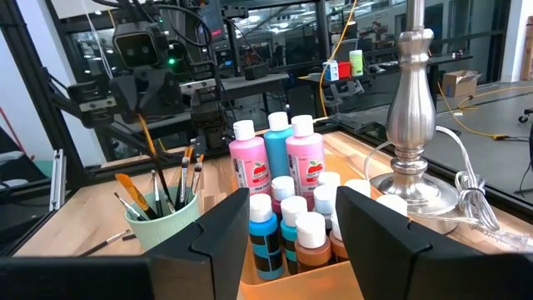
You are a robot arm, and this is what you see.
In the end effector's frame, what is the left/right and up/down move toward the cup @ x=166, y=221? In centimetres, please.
12.8 centimetres to the left / 12.4 centimetres down.
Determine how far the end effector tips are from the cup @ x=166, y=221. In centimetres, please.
Around 23.8 centimetres.
